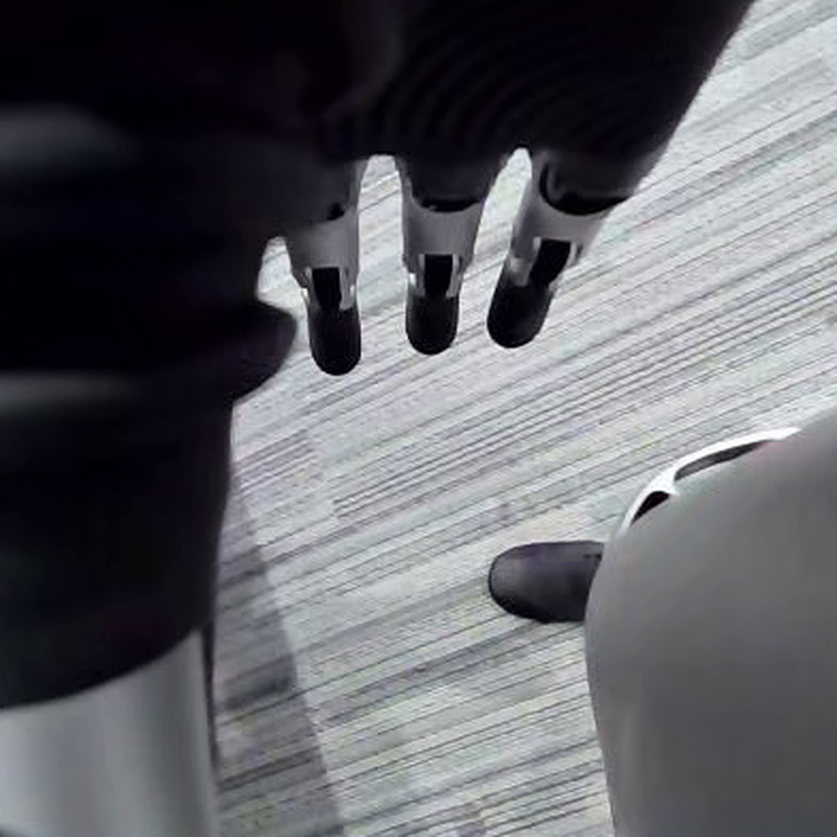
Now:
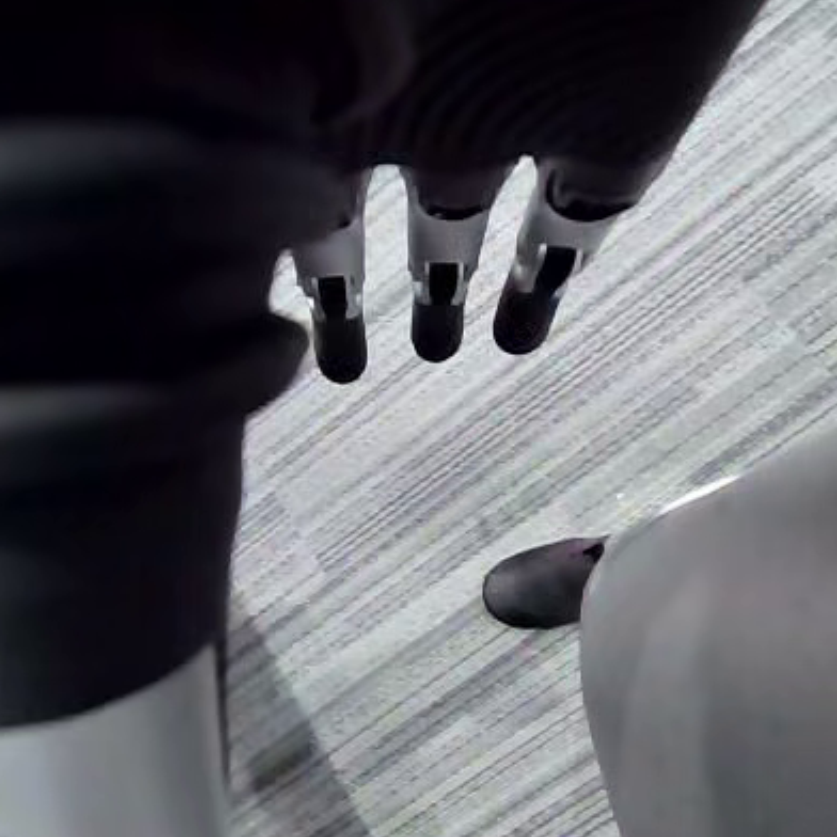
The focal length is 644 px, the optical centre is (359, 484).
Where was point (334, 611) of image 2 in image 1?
[339, 558]
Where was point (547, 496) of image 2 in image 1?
[574, 494]
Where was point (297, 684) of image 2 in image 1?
[289, 619]
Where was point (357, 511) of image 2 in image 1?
[383, 467]
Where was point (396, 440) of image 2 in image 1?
[437, 406]
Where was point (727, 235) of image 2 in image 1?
[823, 272]
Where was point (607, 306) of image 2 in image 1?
[682, 317]
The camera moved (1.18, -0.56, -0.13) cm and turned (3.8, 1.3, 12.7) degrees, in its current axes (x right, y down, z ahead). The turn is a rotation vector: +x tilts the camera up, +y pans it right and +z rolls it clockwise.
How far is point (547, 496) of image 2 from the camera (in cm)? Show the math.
Match in image 1: (574, 494)
Lens distortion: small
Corrected for the turn = (574, 494) rotated by (-3.8, -1.3, -12.7) degrees = (560, 491)
Disparity in x = 560 − 547 = 13 px
Pixels from centre = 560 − 359 = 201 px
Depth = (focal length × move right − pixels from centre × move ahead) / disparity = (644 × 1.18 − 201 × (-0.13)) / 13 = (759.92 − (-26.13)) / 13 = 786.05 / 13 = 60.5 cm
